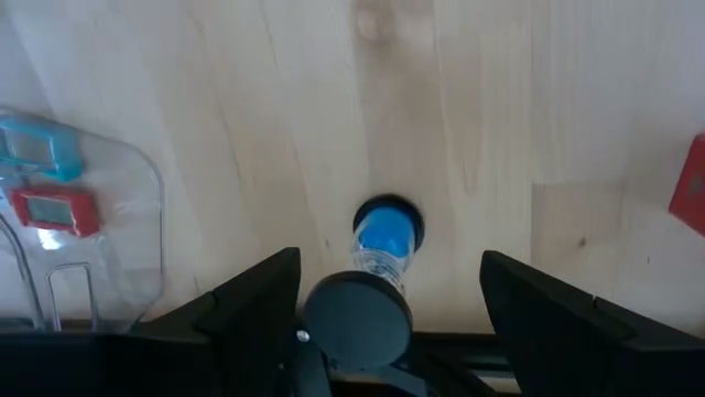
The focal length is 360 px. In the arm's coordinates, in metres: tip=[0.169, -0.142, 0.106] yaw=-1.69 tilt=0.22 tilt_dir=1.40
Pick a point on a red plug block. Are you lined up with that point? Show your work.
Red plug block: at (686, 207)
Going straight down, the gripper lands at: (415, 170)
Gap right in the picture ~ 0.140 m
Gap up in the picture ~ -0.010 m
Picture right, in the arm's axes = (cos(yaw), sin(yaw)) = (cos(-1.69), sin(-1.69)) = (-0.119, -0.993)
Picture up, in the arm's axes = (-sin(yaw), cos(yaw)) = (0.993, -0.119)
Move = gap right * picture right + gap up * picture up = 0.140 * (-0.119, -0.993) + (-0.010) * (0.993, -0.119) = (-0.027, -0.138) m
Target = tip + move = (0.169, -0.142) + (-0.027, -0.138) = (0.142, -0.280) m
Distance to move = sqrt((-0.027)**2 + (-0.138)**2) = 0.141 m
Lined up (within 0.02 m)? 0.141 >= 0.02, so no
